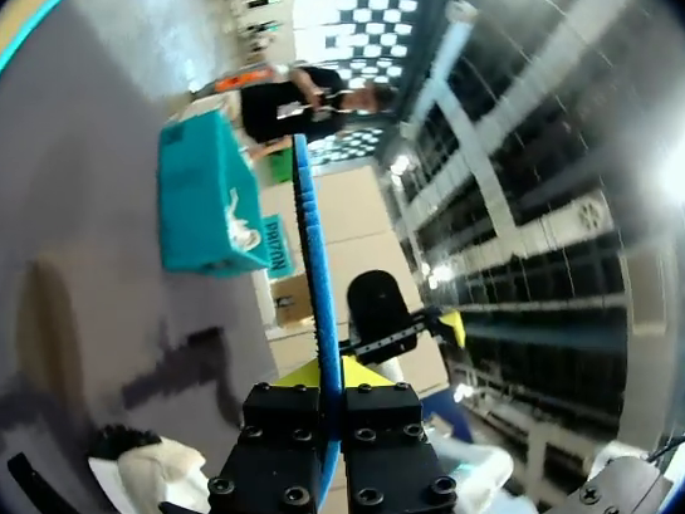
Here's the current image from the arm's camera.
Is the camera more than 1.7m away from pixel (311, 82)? no
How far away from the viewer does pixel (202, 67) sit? ~2.747m
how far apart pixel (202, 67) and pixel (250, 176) ~3.672m
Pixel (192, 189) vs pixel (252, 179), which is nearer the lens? pixel (192, 189)
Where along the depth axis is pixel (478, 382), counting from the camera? ~6.377m
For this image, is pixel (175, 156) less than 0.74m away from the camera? yes
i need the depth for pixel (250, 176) ~0.747m
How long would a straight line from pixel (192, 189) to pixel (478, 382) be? ~8.221m
